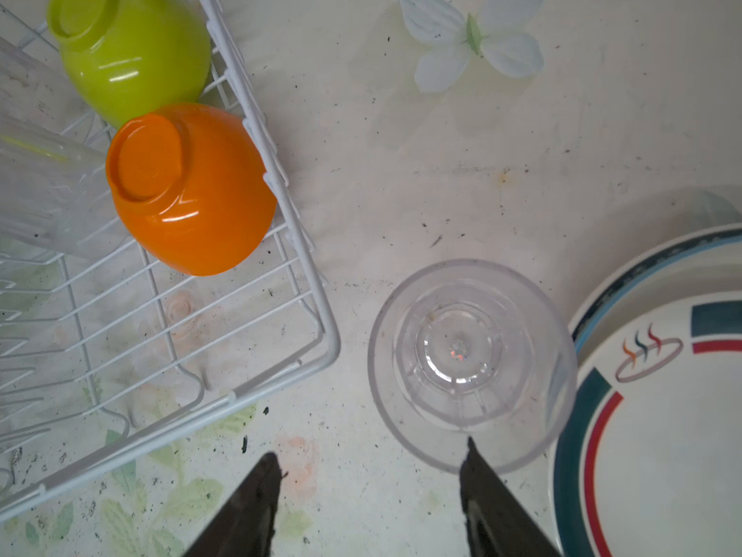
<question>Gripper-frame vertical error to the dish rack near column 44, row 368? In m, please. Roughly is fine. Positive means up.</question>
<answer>-0.12</answer>
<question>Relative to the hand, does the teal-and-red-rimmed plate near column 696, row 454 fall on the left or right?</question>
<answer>right</answer>
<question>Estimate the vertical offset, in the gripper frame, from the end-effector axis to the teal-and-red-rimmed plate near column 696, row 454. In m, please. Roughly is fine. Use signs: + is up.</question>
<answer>-0.05</answer>
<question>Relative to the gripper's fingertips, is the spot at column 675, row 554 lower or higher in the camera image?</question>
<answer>Lower</answer>
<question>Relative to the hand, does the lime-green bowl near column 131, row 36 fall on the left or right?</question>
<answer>left</answer>
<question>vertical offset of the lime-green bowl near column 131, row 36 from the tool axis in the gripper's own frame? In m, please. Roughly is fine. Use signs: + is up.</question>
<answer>0.13</answer>
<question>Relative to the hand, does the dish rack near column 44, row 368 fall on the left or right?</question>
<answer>left</answer>
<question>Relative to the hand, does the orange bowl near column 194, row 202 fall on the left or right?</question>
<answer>left</answer>
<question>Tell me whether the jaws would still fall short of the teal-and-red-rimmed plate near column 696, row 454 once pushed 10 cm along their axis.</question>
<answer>No</answer>
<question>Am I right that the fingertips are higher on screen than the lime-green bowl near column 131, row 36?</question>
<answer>No</answer>
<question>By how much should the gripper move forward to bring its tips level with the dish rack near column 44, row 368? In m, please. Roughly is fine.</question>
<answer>0.18</answer>
